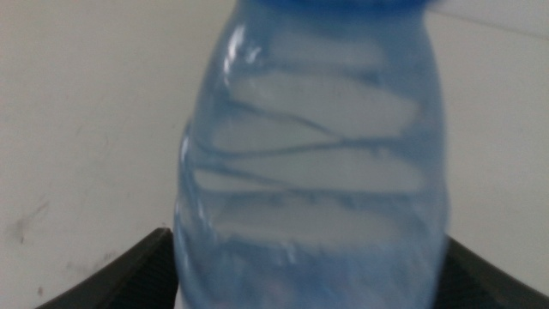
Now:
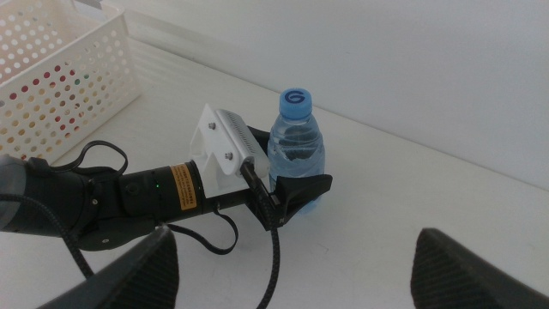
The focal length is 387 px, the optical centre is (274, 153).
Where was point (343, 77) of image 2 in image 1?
out of view
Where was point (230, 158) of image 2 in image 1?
moved
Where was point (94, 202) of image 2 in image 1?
moved
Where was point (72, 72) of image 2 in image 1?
out of view
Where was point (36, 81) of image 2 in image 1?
out of view
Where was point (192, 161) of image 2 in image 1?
moved
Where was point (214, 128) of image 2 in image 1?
moved
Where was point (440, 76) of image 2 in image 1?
out of view
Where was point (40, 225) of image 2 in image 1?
moved
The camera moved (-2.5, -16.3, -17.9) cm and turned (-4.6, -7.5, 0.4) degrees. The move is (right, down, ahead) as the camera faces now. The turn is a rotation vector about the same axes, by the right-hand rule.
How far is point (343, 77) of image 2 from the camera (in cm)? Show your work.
In image 1: out of view, so can't triangulate
Depth: about 58.2 cm
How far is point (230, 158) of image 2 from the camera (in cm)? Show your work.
In image 1: it moved, so can't triangulate
Depth: about 32.0 cm
